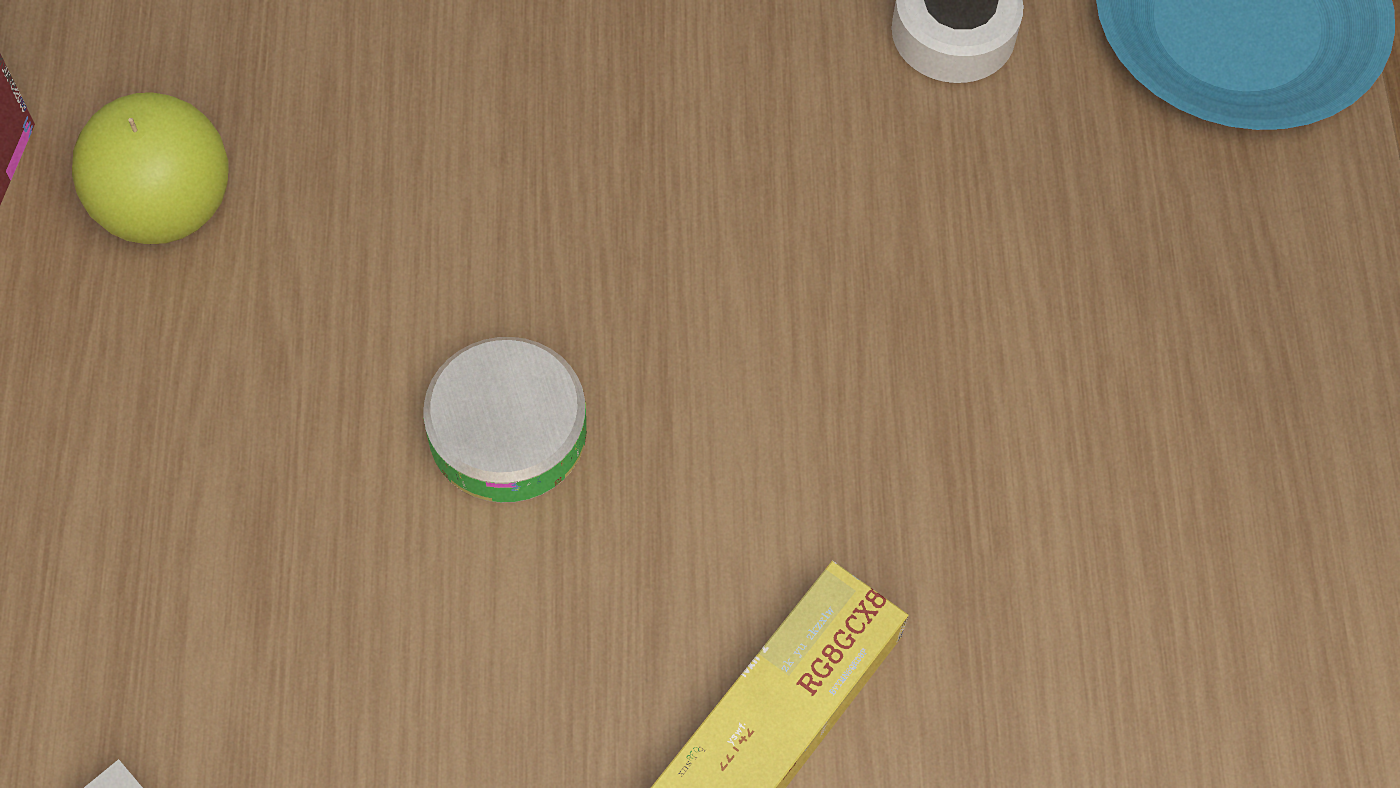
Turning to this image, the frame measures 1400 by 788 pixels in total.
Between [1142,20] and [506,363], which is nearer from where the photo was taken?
[506,363]

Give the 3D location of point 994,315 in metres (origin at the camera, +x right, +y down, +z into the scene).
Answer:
(0.164, -0.044, 1.143)

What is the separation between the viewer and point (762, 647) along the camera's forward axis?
1056mm

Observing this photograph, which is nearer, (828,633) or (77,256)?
(828,633)

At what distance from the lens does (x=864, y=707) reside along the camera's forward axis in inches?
41.06

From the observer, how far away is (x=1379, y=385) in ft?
3.70

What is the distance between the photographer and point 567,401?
3.528 feet

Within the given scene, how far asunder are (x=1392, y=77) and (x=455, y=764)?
1479mm

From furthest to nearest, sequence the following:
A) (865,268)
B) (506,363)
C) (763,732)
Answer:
(865,268)
(506,363)
(763,732)

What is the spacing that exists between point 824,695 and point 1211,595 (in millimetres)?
221

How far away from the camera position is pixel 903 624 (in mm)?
1032

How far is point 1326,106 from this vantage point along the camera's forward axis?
3.889ft

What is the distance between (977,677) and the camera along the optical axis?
3.448 ft

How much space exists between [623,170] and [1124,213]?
0.946ft

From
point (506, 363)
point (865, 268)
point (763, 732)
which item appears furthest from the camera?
point (865, 268)

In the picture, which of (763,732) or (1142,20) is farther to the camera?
(1142,20)

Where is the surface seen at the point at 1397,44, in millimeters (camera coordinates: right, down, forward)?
(731, -366, 2146)

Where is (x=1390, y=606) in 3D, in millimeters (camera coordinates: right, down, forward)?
(362, 111, 1073)

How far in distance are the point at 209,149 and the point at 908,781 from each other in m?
0.50

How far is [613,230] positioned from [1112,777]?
40.6 cm

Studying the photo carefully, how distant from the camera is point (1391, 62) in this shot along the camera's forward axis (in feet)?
7.01

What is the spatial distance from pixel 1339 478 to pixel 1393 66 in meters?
1.16

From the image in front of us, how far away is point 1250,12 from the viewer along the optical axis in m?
1.23
